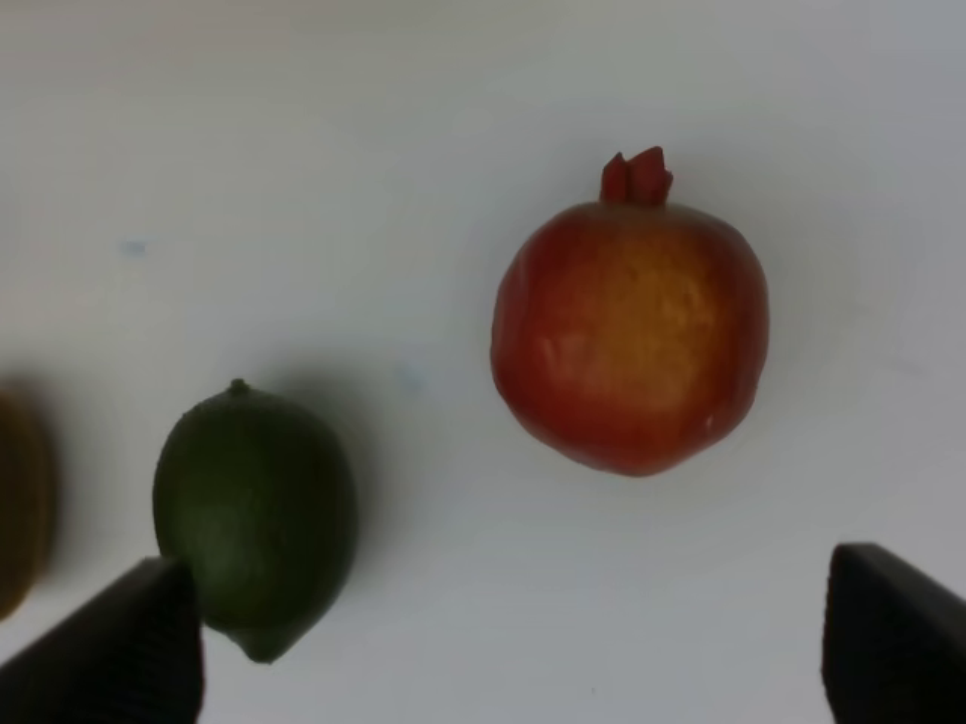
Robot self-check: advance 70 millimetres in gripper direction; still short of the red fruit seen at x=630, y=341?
Yes
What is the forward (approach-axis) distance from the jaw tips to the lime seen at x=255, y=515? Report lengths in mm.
123
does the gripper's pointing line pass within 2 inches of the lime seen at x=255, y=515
No
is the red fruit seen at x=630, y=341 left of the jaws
No
